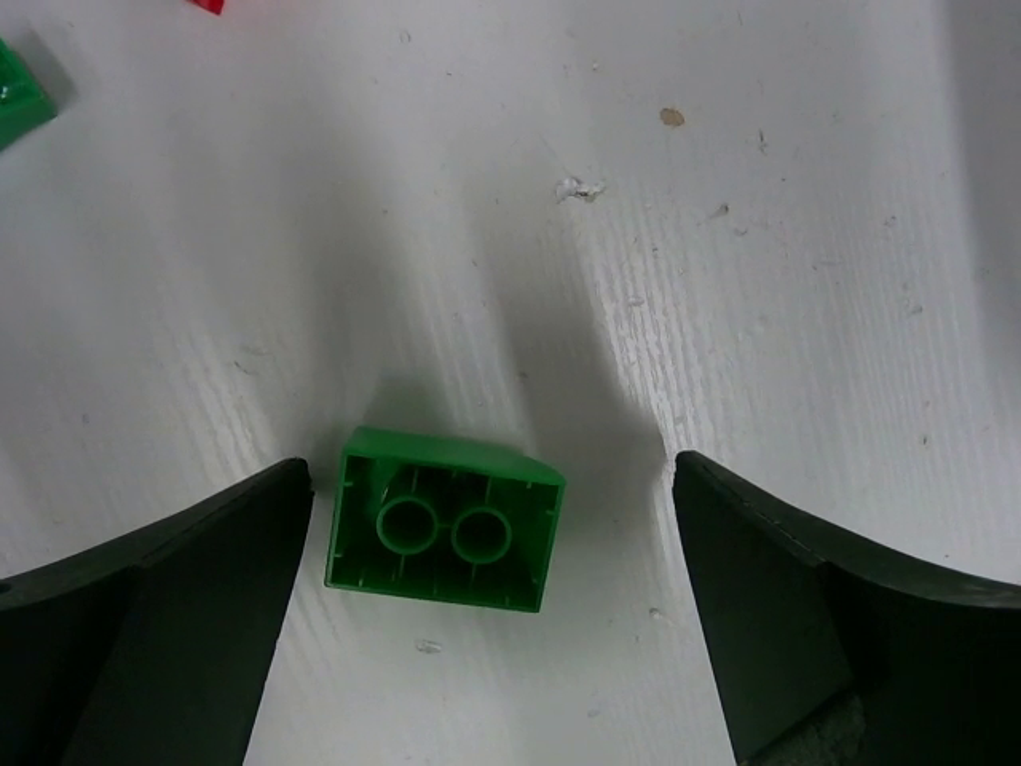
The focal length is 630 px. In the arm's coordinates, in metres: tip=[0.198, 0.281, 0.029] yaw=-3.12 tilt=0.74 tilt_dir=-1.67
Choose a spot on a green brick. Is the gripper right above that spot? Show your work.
Green brick: pixel (441, 519)
Where the gripper would land: (491, 468)
Gap right in the image ≈ -0.012 m
Gap up in the image ≈ -0.008 m
Image right, in the arm's axes = (cos(yaw), sin(yaw)) = (cos(-3.12), sin(-3.12)) = (-1.000, -0.022)
Image up, in the arm's axes = (-sin(yaw), cos(yaw)) = (0.022, -1.000)
Move = gap right * image right + gap up * image up = -0.012 * (-1.000, -0.022) + (-0.008) * (0.022, -1.000) = (0.012, 0.008) m
Target = tip + move = (0.198, 0.281) + (0.012, 0.008) = (0.210, 0.289) m
Length of the move = sqrt(0.012^2 + 0.008^2) = 0.014 m
Lined up (within 0.02 m)? 0.014 < 0.02, so yes
